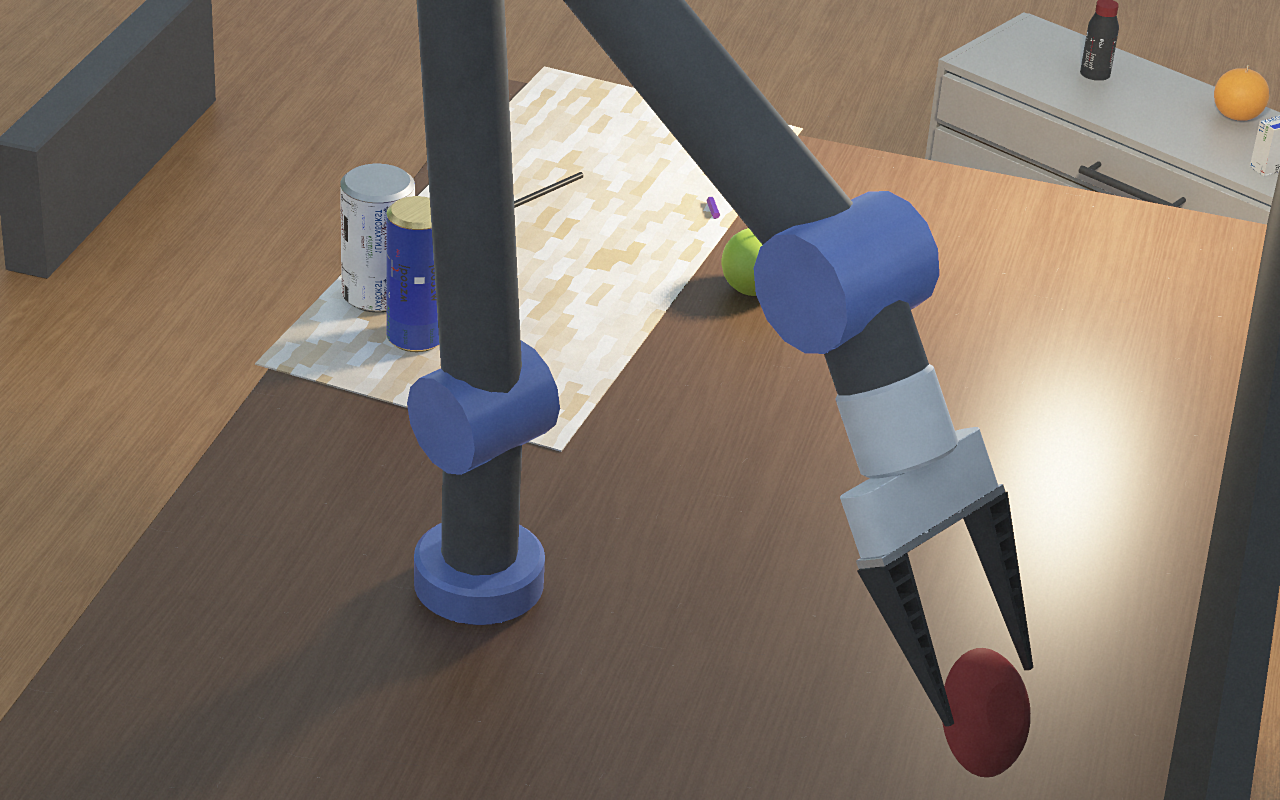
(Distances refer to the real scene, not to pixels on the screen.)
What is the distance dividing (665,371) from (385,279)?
0.27 m

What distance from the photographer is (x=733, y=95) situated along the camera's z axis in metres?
1.56

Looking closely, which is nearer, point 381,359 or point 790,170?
point 790,170

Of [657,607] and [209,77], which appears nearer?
[657,607]

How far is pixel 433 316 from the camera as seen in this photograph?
223.7cm

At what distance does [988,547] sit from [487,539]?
46.8cm

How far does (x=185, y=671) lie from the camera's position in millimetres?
1894

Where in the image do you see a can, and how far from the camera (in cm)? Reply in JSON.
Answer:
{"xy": [368, 231], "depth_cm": 225.3}

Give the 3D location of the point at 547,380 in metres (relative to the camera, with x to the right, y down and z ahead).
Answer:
(-0.069, -0.014, 1.887)

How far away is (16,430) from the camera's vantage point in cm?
342.9

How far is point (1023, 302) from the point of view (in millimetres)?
2387

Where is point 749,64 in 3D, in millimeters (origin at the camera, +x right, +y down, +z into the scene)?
(191, -585, 4435)

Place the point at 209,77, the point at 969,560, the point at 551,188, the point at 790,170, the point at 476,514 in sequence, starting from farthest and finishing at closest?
the point at 209,77 > the point at 551,188 > the point at 969,560 > the point at 476,514 > the point at 790,170

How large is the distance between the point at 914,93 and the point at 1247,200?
1.16 meters

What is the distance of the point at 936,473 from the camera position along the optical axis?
5.140ft

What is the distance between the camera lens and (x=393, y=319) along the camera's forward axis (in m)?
2.24

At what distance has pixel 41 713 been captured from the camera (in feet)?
6.06

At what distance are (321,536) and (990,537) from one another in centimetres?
64.4
